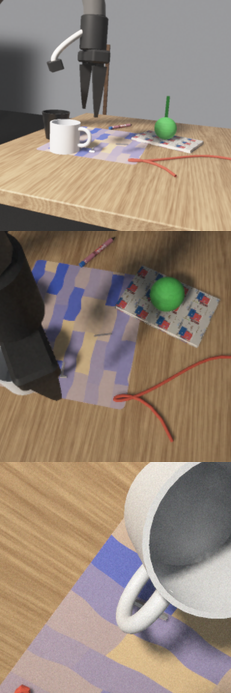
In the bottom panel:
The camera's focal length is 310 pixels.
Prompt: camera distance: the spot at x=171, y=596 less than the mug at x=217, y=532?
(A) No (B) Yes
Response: B

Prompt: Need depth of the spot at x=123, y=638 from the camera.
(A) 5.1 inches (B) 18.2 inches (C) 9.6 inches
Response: C

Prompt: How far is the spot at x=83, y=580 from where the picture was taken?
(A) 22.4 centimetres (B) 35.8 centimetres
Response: A

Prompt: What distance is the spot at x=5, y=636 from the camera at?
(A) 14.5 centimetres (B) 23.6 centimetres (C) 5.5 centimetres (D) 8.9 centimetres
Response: B

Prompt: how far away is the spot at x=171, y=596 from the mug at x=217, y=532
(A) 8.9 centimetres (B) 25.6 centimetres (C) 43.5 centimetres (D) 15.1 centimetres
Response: A

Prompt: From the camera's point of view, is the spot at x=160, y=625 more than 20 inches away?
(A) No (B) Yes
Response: A

